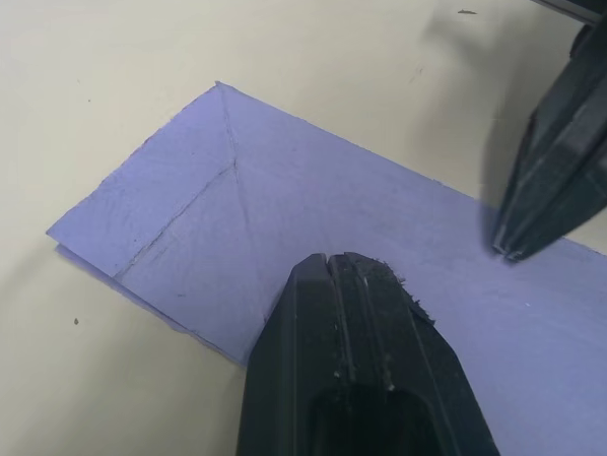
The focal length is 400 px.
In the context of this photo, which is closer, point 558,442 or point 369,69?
point 558,442

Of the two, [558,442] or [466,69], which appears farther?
[466,69]

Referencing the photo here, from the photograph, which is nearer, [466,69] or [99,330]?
[99,330]

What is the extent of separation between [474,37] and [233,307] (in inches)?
5.46

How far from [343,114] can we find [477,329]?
0.247 feet

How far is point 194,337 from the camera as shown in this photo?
8.9 centimetres

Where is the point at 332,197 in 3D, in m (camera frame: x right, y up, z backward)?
(0.008, 0.008, -0.110)

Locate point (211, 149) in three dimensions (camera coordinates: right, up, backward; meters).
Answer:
(-0.026, 0.022, -0.115)

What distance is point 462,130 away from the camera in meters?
0.127

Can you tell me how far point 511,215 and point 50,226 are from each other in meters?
0.115

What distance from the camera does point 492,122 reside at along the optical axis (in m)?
0.130

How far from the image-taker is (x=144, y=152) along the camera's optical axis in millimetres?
114

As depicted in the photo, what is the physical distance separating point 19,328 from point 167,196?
46 millimetres

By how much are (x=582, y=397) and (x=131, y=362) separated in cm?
9.8

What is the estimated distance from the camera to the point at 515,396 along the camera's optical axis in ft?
0.278

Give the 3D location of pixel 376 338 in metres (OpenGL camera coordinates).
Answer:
(0.011, -0.017, -0.063)

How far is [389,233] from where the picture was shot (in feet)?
0.346

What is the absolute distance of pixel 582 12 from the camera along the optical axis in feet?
0.355

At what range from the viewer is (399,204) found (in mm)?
110

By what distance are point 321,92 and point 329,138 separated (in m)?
0.021

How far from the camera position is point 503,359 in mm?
89
